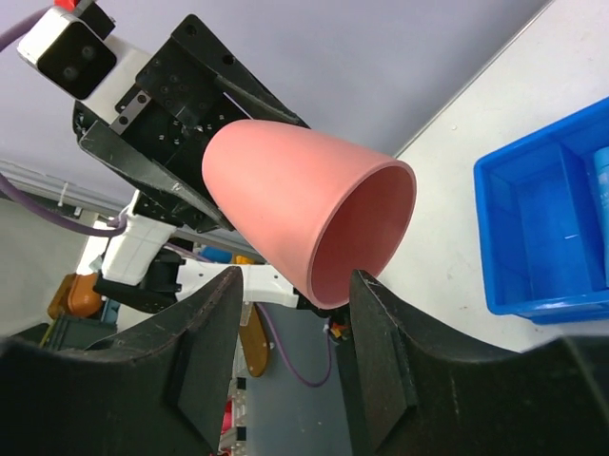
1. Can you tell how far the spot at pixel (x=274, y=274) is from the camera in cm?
Roughly 60.9 cm
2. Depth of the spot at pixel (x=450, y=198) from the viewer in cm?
Roughly 60.0 cm
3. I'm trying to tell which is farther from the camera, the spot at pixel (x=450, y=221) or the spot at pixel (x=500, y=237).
The spot at pixel (x=450, y=221)
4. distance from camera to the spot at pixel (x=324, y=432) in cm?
Roughly 67.3 cm
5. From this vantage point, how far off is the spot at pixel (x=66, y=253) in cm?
Roughly 279.0 cm
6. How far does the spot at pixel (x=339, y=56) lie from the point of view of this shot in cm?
Roughly 65.2 cm
